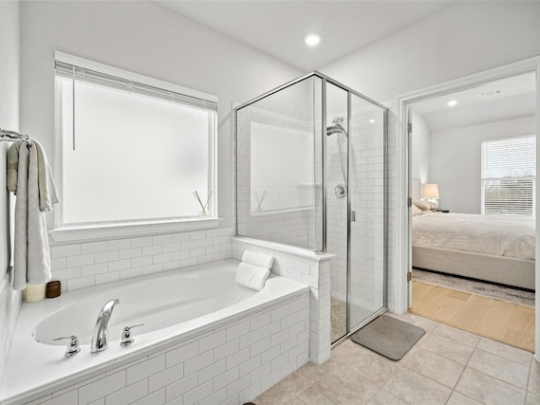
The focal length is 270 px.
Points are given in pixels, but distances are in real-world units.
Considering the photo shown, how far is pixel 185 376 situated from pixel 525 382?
2064mm

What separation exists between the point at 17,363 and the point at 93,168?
138 cm

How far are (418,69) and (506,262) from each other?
251 centimetres

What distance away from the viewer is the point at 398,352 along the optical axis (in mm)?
1975

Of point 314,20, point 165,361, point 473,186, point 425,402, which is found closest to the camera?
point 165,361

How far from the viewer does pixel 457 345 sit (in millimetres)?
2045

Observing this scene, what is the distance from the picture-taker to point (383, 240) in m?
2.63

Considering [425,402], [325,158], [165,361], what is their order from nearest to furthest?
1. [165,361]
2. [425,402]
3. [325,158]

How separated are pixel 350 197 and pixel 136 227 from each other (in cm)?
179

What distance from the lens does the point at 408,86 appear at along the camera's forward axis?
2504 millimetres

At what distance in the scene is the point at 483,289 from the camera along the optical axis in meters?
3.11

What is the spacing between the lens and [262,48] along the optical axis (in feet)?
9.57

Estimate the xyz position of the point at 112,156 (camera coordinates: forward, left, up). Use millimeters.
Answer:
(2197, 1243, 361)

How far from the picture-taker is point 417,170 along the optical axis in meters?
6.11

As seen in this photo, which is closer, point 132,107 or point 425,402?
point 425,402

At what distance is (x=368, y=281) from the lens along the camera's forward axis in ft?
8.28

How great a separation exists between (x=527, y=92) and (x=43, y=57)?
23.3 feet

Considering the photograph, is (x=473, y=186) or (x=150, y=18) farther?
(x=473, y=186)

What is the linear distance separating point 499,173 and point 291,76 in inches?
213

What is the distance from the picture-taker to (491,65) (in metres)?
2.03

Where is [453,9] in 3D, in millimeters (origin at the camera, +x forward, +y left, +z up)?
(2199, -1545, 1629)

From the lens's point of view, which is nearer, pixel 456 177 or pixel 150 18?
pixel 150 18

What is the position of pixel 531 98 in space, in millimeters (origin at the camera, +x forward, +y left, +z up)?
(4956, -5046, 2008)
